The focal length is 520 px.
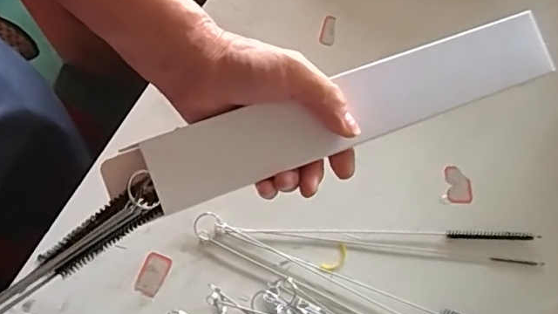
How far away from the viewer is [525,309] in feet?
1.499

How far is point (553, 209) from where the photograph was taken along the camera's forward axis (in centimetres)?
49.3

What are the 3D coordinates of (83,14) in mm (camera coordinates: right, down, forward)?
(-129, -94, 334)

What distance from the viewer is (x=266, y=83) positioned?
33.0 cm

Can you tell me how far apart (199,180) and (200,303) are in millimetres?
157

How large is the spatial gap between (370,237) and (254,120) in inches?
7.51

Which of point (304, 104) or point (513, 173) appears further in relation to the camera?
point (513, 173)

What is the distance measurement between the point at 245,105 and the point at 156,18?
0.080 metres

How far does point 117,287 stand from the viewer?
1.493ft

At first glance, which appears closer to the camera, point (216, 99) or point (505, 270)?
point (216, 99)

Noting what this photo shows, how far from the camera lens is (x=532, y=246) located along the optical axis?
18.90 inches

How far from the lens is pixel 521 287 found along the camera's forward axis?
46.6 centimetres

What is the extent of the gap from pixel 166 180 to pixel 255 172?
0.060 meters

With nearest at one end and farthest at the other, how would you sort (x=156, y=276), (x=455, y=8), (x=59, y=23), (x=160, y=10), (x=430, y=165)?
(x=160, y=10), (x=156, y=276), (x=430, y=165), (x=455, y=8), (x=59, y=23)

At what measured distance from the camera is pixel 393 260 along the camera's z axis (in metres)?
0.474

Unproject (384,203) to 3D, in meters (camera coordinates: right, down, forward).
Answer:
(0.099, 0.044, 0.493)

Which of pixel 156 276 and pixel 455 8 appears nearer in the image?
pixel 156 276

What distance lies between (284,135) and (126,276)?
21.2 cm

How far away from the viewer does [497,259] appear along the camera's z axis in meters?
0.476

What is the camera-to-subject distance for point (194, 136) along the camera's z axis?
34.6cm

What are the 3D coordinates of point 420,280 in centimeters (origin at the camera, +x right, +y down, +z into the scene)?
(12.6, 11.0, 46.6)

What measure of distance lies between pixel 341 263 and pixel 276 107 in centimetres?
18.5

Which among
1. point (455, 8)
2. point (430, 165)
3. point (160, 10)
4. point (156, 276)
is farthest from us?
point (455, 8)
